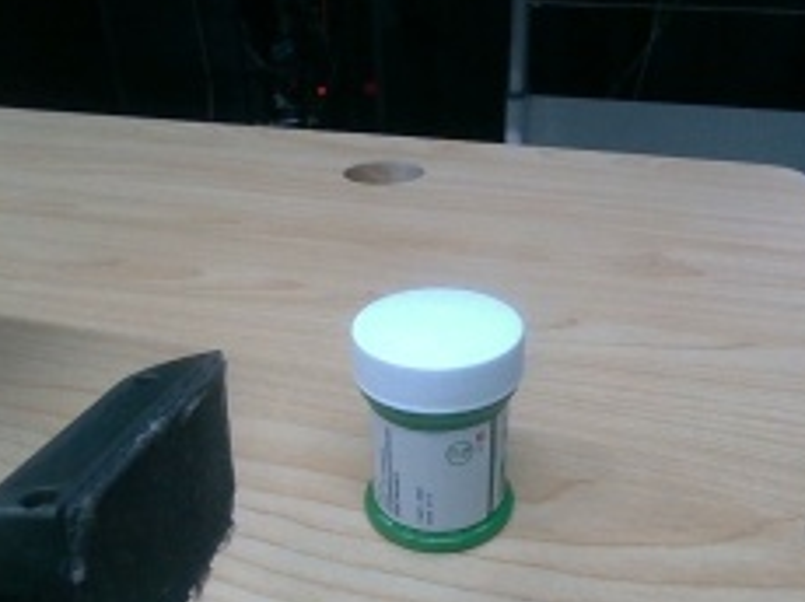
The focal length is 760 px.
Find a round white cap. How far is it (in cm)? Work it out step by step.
Pixel: (439, 337)
Edge pixels: (355, 350), (523, 350)
Size in the image = 523 - 355 = 168 px
Real size ≈ 3.7 cm
Distance from the camera = focal length · real size / size in the image = 760 · 3.7 / 168 = 16.7 cm
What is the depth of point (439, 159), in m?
0.485
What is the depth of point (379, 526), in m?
0.192
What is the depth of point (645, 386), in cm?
25.3
